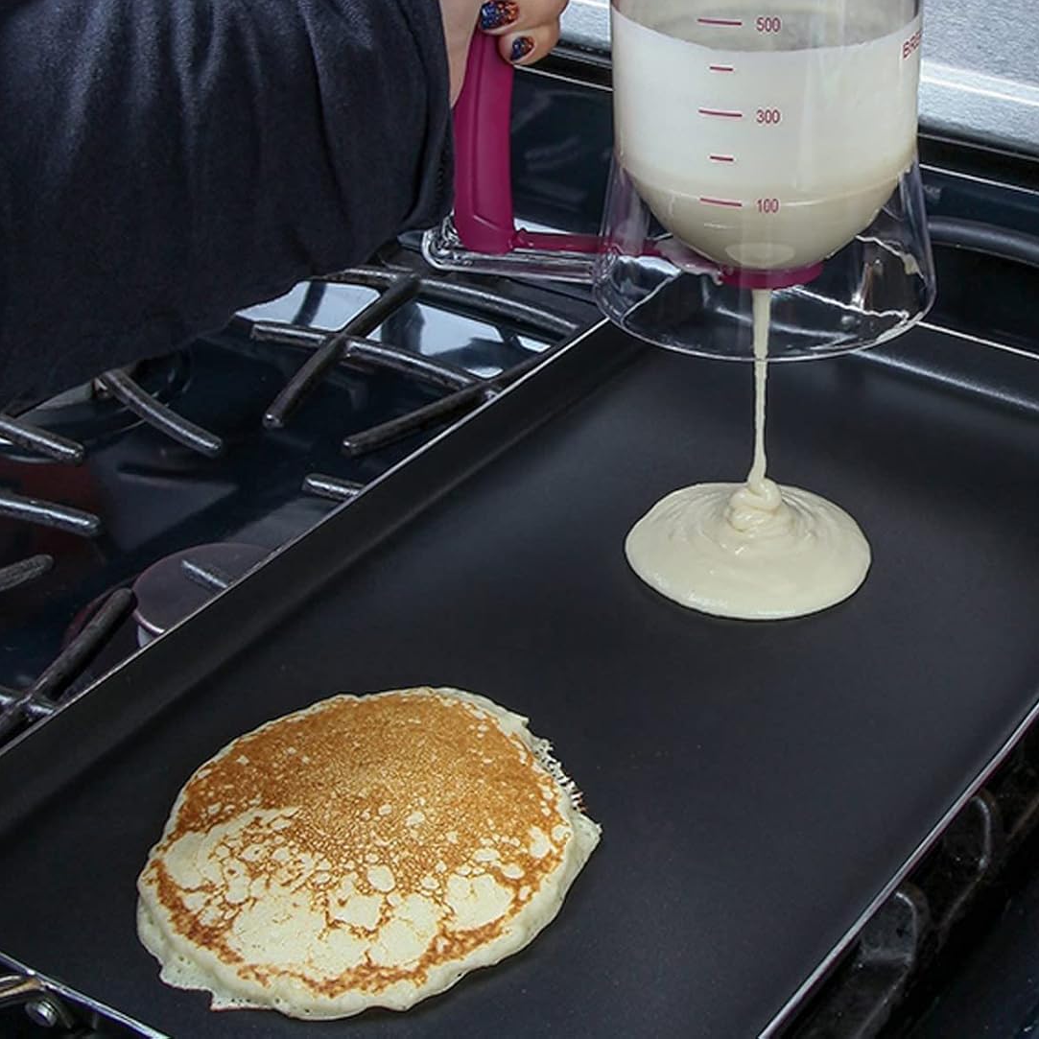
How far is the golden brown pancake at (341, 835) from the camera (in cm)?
67.8
